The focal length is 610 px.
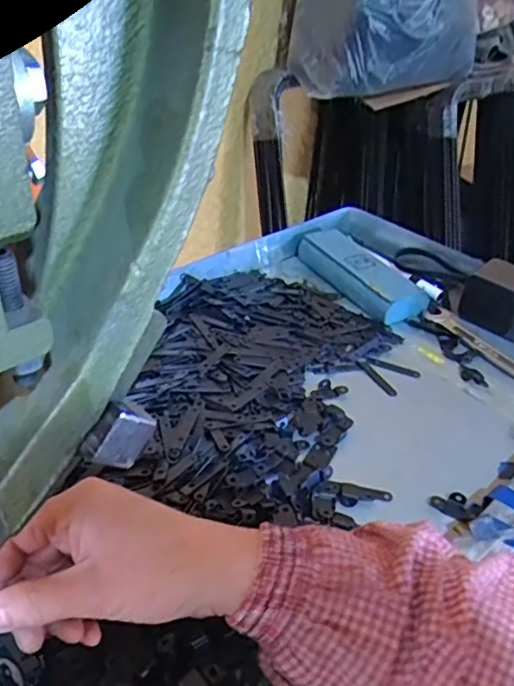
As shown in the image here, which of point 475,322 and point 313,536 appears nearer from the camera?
point 313,536

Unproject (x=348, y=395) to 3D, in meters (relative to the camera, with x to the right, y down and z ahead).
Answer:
(0.079, 0.047, 0.532)

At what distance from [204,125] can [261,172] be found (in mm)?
1386

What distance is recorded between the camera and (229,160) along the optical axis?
158.4 cm

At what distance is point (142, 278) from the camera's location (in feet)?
0.625

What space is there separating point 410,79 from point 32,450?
1329 millimetres

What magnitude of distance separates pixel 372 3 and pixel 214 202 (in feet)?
1.898

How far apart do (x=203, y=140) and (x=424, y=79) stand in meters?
1.316

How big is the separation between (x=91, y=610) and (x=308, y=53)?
1280 millimetres

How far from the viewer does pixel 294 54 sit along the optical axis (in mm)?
1362

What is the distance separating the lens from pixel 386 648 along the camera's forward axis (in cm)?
26.8

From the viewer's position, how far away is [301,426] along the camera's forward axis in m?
0.488

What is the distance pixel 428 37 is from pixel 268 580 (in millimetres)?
1222

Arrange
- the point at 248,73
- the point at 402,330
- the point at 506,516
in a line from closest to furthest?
1. the point at 506,516
2. the point at 402,330
3. the point at 248,73

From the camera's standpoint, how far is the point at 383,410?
0.525 m

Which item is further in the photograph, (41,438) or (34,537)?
(34,537)

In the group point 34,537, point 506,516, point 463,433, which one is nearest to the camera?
point 34,537

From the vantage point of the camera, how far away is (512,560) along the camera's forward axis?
1.054 feet

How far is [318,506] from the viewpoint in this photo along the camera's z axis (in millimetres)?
421

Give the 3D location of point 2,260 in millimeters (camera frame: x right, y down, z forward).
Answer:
(-70, -22, 168)

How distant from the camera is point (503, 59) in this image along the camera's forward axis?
1.433 m

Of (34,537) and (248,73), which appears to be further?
(248,73)

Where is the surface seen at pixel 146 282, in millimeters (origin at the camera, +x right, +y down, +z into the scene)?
(-35, -19, 192)
